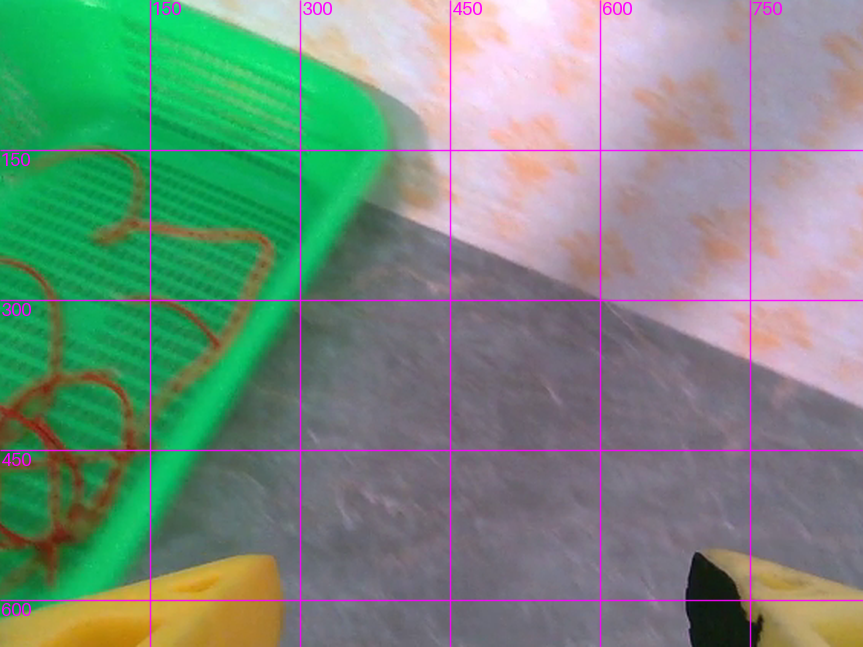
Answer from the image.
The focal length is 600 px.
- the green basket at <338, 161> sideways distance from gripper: 95 millimeters to the left
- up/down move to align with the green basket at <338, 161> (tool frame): 16 millimeters up
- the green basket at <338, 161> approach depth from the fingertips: 355 millimeters
